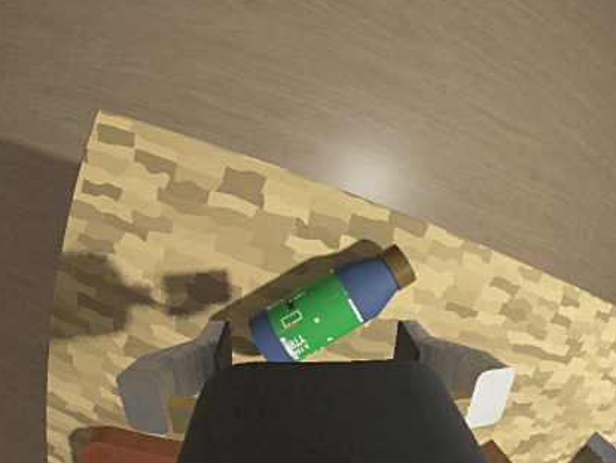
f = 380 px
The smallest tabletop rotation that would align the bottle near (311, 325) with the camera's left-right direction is 30°.
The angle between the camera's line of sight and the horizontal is 79°.
